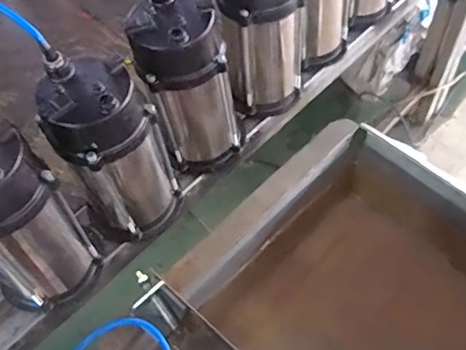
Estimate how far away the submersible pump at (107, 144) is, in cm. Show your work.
Endpoints: (49, 49), (164, 224)
True size: about 28.2 cm
Size in pixels = sqrt((164 - 49)^2 + (224 - 49)^2) = 209 px
Focal length: about 500 px
Distance = focal length * true size / size in pixels = 500 * 28.2 / 209 = 67.5 cm
